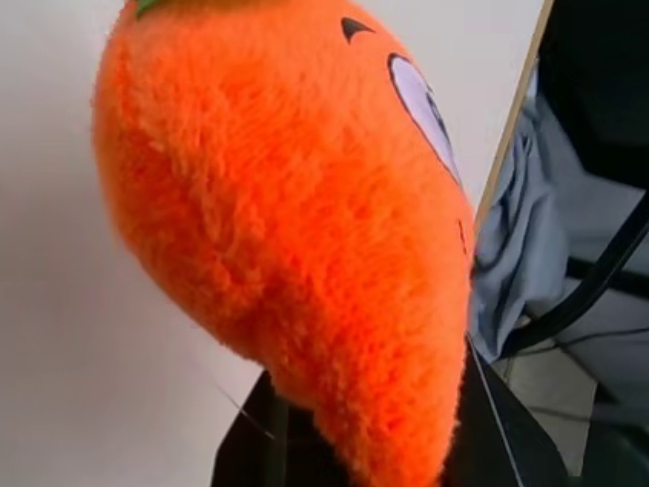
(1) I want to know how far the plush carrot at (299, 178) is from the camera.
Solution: About 61 millimetres
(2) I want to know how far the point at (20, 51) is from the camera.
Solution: About 150 millimetres
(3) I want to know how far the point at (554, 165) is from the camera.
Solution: About 946 millimetres
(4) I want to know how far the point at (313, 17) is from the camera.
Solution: About 71 millimetres
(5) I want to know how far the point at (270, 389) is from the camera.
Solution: About 67 millimetres
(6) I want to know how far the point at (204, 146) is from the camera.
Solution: About 60 millimetres
